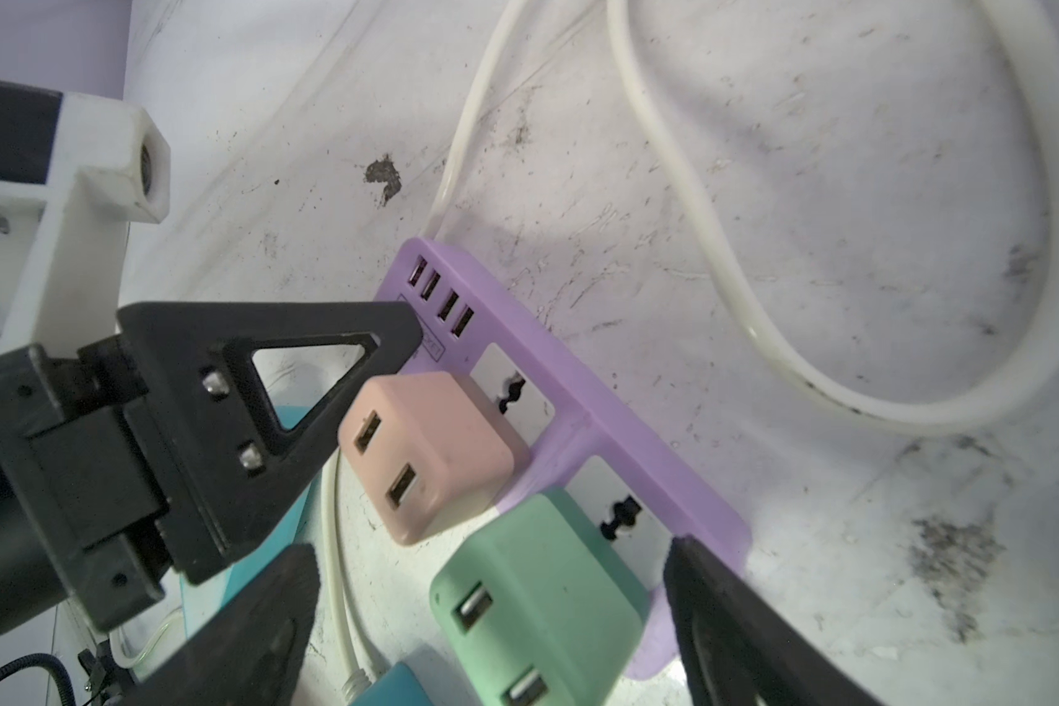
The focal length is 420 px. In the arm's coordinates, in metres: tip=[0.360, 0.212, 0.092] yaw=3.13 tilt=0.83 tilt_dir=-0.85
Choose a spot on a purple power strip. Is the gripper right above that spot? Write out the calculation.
Purple power strip: pixel (595, 424)
Where the gripper would land: (505, 548)
Error right in the picture ≈ 0.011 m
Error up in the picture ≈ 0.025 m
Picture right, in the arm's axes = (cos(yaw), sin(yaw)) = (cos(3.13), sin(3.13)) = (-1.000, 0.012)
Picture up, in the arm's axes = (-sin(yaw), cos(yaw)) = (-0.012, -1.000)
Move = error right * picture right + error up * picture up = 0.011 * (-1.000, 0.012) + 0.025 * (-0.012, -1.000) = (-0.011, -0.025) m
New position = tip + move = (0.360, 0.212) + (-0.011, -0.025) = (0.349, 0.187) m
Length of the move = sqrt((-0.011)^2 + (-0.025)^2) = 0.027 m
Lined up (within 0.02 m)? 0.027 >= 0.02, so no
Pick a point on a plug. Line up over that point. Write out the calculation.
Plug: pixel (434, 450)
Where the gripper would land: (505, 548)
Error right in the picture ≈ -0.021 m
Error up in the picture ≈ 0.021 m
Picture right, in the arm's axes = (cos(yaw), sin(yaw)) = (cos(3.13), sin(3.13)) = (-1.000, 0.012)
Picture up, in the arm's axes = (-sin(yaw), cos(yaw)) = (-0.012, -1.000)
Move = error right * picture right + error up * picture up = -0.021 * (-1.000, 0.012) + 0.021 * (-0.012, -1.000) = (0.021, -0.021) m
New position = tip + move = (0.360, 0.212) + (0.021, -0.021) = (0.381, 0.191) m
Length of the move = sqrt(0.021^2 + (-0.021)^2) = 0.030 m
Lined up before moving (within 0.02 m)? 0.030 >= 0.02, so no
